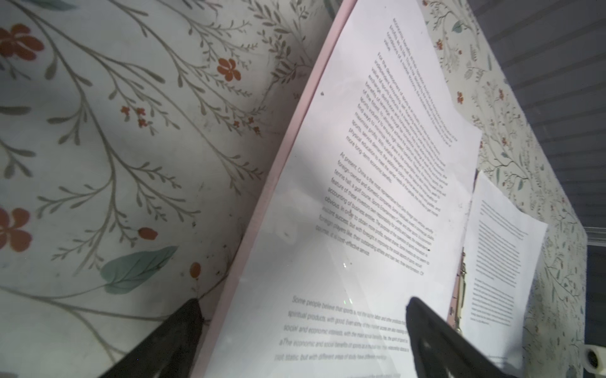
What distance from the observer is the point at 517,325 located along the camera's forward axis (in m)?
0.33

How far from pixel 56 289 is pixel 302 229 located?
0.12m

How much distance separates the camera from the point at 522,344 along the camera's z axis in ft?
1.11

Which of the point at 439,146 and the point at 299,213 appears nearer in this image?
the point at 299,213

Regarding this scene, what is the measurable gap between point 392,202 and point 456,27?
28.9 cm

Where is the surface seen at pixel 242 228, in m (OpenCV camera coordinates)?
(-0.038, 0.023, 0.136)

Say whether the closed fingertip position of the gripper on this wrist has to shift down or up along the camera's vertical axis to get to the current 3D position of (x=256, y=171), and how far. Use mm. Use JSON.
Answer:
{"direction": "up", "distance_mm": 62}

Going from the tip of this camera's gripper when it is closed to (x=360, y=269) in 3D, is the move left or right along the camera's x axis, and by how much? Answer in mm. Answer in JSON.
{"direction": "right", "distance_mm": 43}

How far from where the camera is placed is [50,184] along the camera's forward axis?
3.76 inches

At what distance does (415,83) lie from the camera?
18.4 cm

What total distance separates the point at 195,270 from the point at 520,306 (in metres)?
0.49

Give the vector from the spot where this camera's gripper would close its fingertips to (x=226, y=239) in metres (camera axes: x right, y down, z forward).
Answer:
(-0.046, -0.022, 0.037)

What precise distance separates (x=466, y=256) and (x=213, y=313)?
0.28 metres

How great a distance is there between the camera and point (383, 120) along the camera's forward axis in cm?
16.2

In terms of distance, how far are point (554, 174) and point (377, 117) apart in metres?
0.62

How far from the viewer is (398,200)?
178mm

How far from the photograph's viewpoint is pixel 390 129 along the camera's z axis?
0.17m

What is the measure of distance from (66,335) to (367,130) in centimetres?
19.1

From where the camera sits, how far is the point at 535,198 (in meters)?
0.42

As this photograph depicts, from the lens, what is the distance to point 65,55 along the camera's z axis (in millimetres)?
100

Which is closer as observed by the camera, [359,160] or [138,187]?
[138,187]

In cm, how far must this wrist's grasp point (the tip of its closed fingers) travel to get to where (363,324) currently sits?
8.9

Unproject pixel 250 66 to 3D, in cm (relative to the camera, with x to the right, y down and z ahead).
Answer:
(-3.6, -7.8, 14.5)

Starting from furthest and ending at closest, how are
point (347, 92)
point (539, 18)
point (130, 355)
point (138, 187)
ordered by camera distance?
point (539, 18) > point (347, 92) > point (138, 187) > point (130, 355)

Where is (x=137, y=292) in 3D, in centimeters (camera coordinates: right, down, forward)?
(-8.5, 4.9, 10.9)

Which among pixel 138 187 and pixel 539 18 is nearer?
pixel 138 187

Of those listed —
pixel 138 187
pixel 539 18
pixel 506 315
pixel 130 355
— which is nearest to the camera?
pixel 130 355
